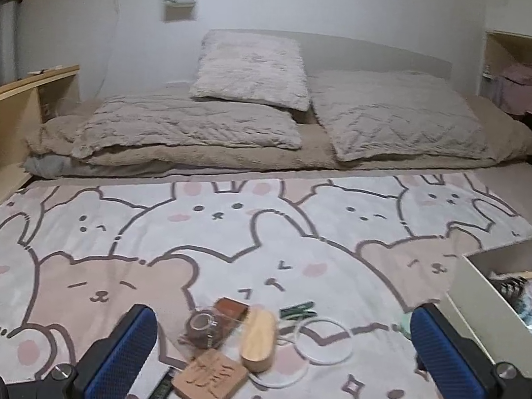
Hooking the white box seen at (489, 301) and towing it rightward across the picture would take it which way, away from the centre or toward the centre? Answer: Away from the centre
If the robot shifts sideways to the camera's left, does it go toward or away from the white box seen at (489, 301)? Answer: Away from
